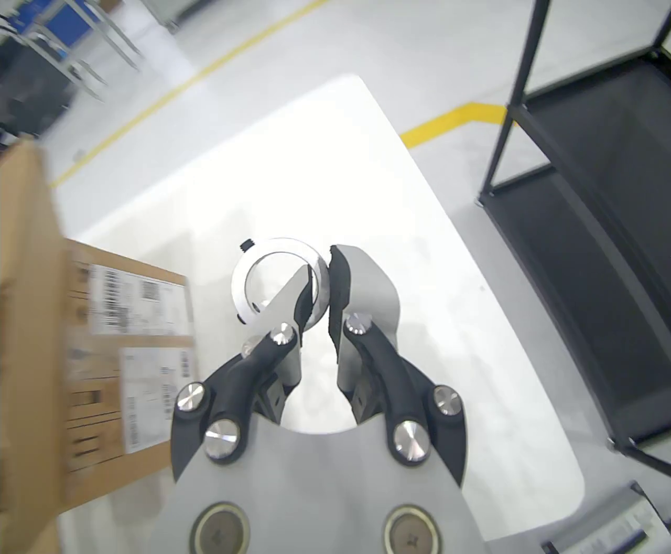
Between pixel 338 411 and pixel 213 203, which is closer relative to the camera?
pixel 338 411

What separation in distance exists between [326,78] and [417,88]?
20.44 inches

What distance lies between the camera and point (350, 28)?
4.547 feet

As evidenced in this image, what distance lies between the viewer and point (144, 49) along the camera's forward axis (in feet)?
8.266

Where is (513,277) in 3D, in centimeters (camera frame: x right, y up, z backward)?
(59.5, -3.4, -74.9)

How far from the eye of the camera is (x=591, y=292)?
2.063ft

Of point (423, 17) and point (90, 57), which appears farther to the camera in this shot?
point (90, 57)

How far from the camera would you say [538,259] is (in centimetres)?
70.5

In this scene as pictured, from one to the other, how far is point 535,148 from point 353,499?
3.873 ft

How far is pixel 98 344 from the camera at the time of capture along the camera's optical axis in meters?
0.220

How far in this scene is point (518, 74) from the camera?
418 millimetres

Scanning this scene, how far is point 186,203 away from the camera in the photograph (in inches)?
17.17

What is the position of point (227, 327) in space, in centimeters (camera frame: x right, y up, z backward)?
(-13.2, -8.3, -34.1)

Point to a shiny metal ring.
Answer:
[242,284]

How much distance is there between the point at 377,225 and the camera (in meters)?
0.310

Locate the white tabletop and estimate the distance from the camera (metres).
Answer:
(444, 314), 0.258 metres

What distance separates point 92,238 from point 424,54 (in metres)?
1.501

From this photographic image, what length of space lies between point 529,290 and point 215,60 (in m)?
2.474

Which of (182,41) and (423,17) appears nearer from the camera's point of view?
(423,17)
